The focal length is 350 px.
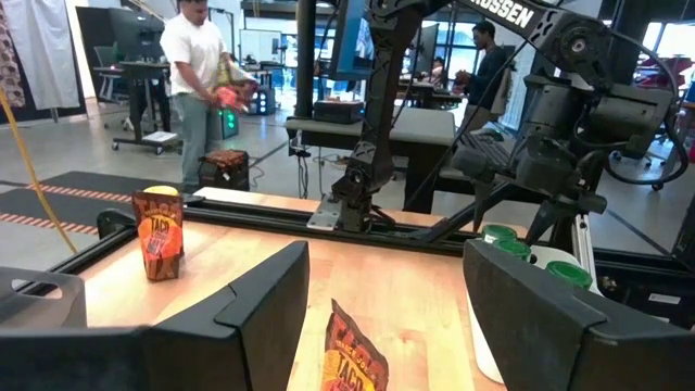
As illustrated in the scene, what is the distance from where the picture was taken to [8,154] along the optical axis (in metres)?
3.905

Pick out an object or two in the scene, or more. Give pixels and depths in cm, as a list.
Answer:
- brown-orange packet (353,358): 27.0 cm

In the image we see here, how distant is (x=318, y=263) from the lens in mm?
577

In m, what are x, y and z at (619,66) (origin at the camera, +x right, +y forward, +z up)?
(0.370, 0.479, 0.182)

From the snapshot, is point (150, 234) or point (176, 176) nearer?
point (150, 234)

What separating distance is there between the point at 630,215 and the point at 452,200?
137.31 inches

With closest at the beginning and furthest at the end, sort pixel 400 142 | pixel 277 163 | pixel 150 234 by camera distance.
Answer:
pixel 150 234, pixel 400 142, pixel 277 163

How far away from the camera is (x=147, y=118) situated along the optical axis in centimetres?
467.6

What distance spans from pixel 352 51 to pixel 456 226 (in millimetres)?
516

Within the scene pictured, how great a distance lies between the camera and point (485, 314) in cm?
9.1

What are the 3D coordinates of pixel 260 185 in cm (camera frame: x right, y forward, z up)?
(-84.8, 330.1, 12.8)

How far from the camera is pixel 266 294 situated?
0.069 meters

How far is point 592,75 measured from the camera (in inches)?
15.23

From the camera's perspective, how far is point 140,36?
370.4cm

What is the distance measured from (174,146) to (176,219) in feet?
15.134

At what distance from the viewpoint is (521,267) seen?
8.4 cm

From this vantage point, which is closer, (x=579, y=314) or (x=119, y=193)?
(x=579, y=314)

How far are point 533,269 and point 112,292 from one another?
53.8cm
